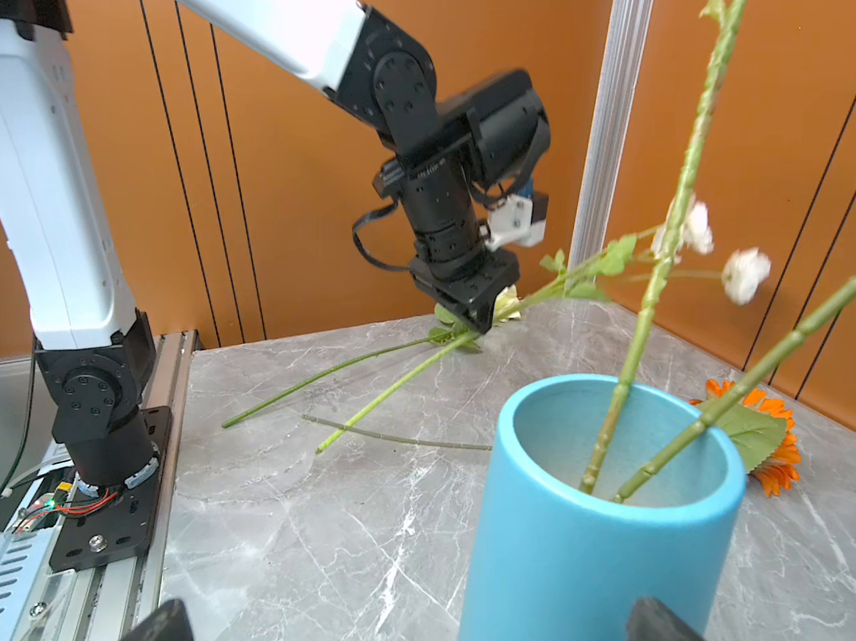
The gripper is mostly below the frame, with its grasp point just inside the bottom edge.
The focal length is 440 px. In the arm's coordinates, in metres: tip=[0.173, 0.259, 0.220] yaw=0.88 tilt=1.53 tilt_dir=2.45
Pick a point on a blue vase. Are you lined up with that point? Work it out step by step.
Blue vase: at (570, 554)
Spot straight below the gripper: below the picture
Error right in the picture ≈ 0.046 m
Error up in the picture ≈ 0.024 m
Picture right, in the arm's axes = (cos(yaw), sin(yaw)) = (cos(0.88), sin(0.88)) = (0.637, 0.771)
Picture up, in the arm's axes = (-sin(yaw), cos(yaw)) = (-0.771, 0.637)
Move = error right × picture right + error up × picture up = 0.046 × (0.637, 0.771) + 0.024 × (-0.771, 0.637) = (0.011, 0.051) m
Target = tip + move = (0.173, 0.259) + (0.011, 0.051) = (0.184, 0.310) m
Length of the move = √(0.011² + 0.051²) = 0.052 m
Lined up (within 0.02 m)? 0.052 ≥ 0.02, so no
